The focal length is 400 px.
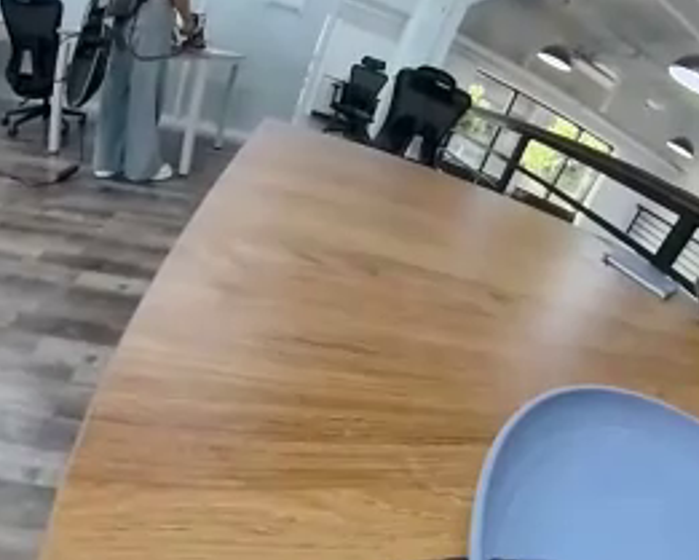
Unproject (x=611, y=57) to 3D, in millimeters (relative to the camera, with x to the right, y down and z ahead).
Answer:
(3720, -3698, 5163)

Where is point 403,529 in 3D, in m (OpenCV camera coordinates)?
(0.015, 0.089, 0.128)

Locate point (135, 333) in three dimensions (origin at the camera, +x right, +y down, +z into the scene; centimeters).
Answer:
(-10.3, 2.2, 19.4)

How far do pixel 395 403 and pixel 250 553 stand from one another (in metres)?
0.099

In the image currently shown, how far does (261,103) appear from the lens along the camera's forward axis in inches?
151.88

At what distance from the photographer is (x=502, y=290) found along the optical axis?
356 millimetres

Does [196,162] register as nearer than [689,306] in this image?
No

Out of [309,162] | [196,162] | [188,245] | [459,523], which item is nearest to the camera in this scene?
[459,523]

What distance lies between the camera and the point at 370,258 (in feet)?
1.105

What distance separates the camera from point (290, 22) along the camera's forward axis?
11.655 feet

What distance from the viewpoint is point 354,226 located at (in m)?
0.393

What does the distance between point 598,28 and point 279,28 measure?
15.595 feet

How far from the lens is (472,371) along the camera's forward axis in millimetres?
230

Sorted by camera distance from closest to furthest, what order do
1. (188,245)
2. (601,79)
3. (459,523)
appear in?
(459,523) < (188,245) < (601,79)

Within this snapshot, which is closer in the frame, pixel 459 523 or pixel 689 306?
pixel 459 523

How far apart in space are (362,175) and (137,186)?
2255 mm

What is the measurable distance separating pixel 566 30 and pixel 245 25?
471.8 centimetres

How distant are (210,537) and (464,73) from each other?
7322mm

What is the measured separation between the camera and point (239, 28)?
11.548 feet

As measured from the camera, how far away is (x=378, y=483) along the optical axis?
0.477 feet

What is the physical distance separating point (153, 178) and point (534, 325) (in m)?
2.672

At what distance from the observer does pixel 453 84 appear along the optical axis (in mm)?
2462

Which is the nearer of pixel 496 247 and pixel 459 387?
pixel 459 387
